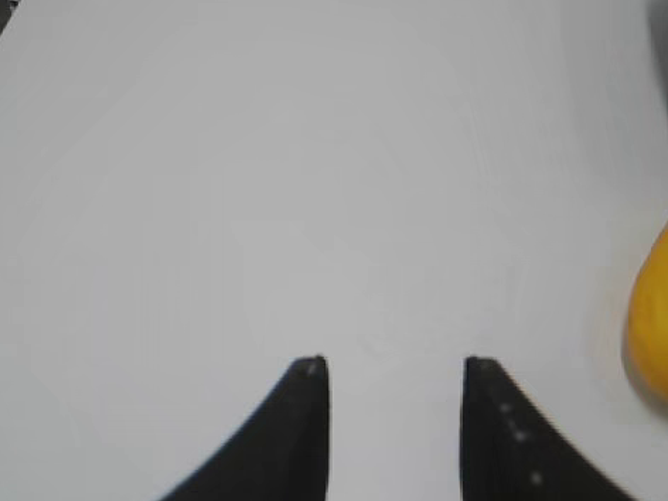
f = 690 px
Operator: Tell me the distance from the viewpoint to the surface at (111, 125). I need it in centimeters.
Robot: about 47.4 centimeters
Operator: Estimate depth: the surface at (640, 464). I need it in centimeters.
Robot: about 31.8 centimeters
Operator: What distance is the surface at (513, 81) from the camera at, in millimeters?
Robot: about 472 millimeters
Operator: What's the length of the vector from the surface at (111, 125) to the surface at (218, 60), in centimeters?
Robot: about 8.9 centimeters
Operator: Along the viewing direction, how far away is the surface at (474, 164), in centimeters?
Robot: about 43.0 centimeters
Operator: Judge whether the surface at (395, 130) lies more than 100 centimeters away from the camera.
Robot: no
